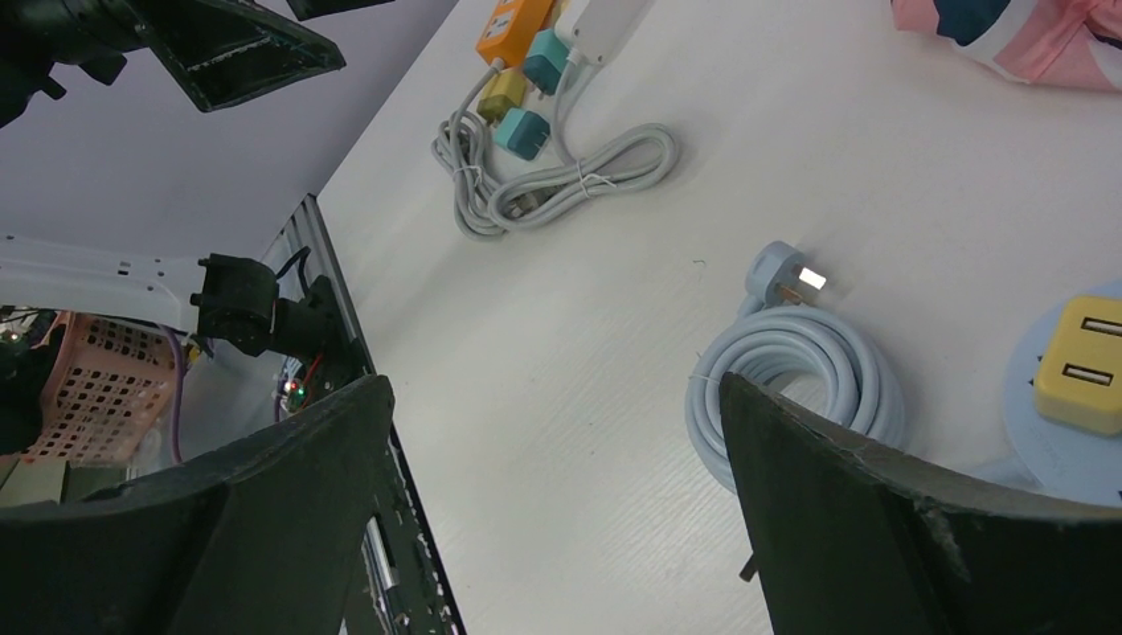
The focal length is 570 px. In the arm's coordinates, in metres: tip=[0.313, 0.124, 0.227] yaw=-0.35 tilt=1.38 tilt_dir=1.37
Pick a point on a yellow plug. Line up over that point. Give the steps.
Yellow plug: at (1077, 386)
Spot straight below the gripper: (798, 490)
Offset right in the image ≈ 0.117 m
Offset up in the image ≈ 0.014 m
Image right, in the arm's axes = (cos(yaw), sin(yaw)) = (cos(-0.35), sin(-0.35)) = (0.939, -0.343)
Image up, in the arm's axes = (-sin(yaw), cos(yaw)) = (0.343, 0.939)
Move = offset right · image right + offset up · image up = 0.117 · (0.939, -0.343) + 0.014 · (0.343, 0.939) = (0.115, -0.027) m
New position = tip + move = (0.313, 0.124) + (0.115, -0.027) = (0.428, 0.097) m
Length of the move = √(0.115² + (-0.027)²) = 0.118 m
Already lined up (within 0.02 m)? 0.118 ≥ 0.02, so no
